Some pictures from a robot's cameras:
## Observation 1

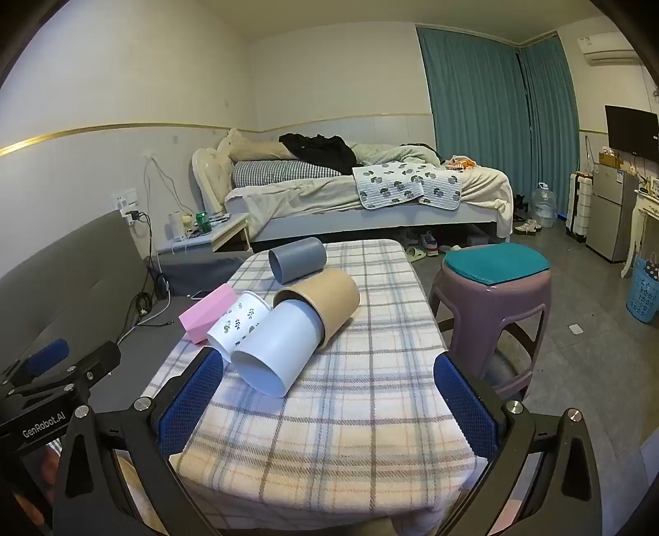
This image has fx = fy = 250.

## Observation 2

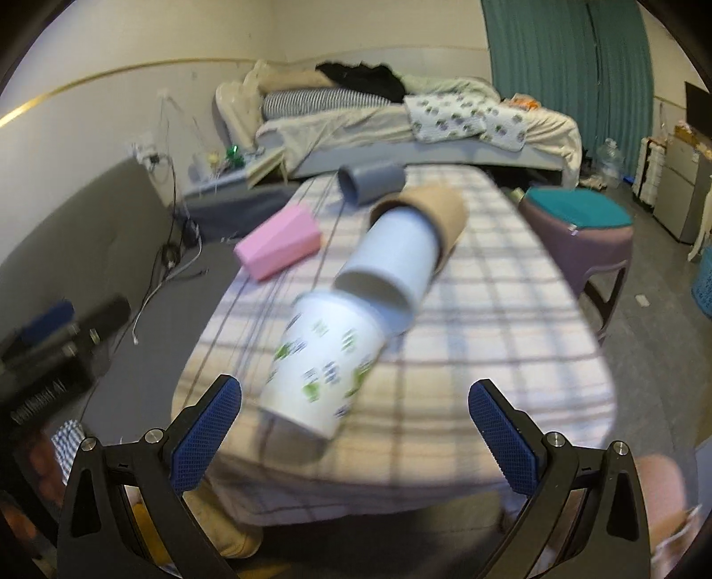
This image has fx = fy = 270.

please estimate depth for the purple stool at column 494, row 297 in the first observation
17.9in.

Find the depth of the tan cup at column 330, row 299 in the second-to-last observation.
11.8in.

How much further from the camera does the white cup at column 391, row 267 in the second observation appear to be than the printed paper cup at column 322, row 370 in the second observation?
1.6in.

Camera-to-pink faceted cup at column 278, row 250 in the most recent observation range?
11.7in.

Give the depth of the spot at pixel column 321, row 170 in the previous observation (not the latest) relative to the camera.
62.5in.

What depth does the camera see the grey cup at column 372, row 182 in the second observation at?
15.6in.

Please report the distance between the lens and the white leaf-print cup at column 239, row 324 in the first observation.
11.7in.

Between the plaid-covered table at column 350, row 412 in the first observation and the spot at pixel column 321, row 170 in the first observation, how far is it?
63.1in.

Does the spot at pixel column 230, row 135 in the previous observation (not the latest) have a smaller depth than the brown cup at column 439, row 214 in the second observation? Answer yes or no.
No.

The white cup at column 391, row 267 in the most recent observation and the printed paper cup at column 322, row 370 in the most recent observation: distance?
3.4in.

